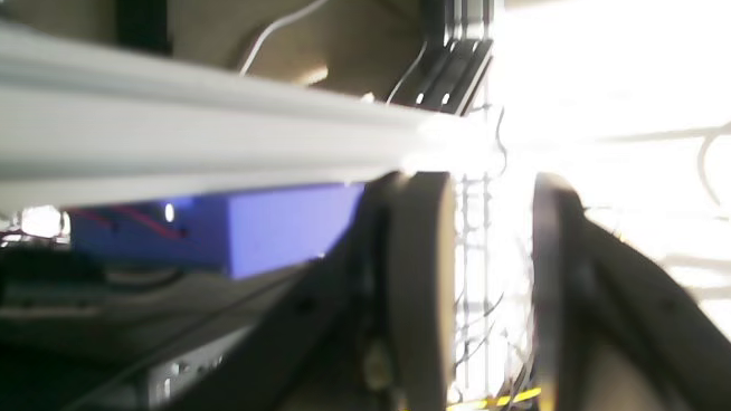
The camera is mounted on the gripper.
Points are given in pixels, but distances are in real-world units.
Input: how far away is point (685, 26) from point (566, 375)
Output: 82.6 cm.
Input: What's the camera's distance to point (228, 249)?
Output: 30.2 cm.
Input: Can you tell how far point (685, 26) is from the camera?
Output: 76.4 cm.
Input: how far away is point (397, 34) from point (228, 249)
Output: 59.0 cm.
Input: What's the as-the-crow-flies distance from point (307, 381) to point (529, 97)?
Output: 83.7 cm.
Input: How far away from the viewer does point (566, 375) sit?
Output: 8.8 cm.
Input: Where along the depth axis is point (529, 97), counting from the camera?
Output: 85.5 cm.
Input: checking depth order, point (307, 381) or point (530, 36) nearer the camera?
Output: Point (307, 381).
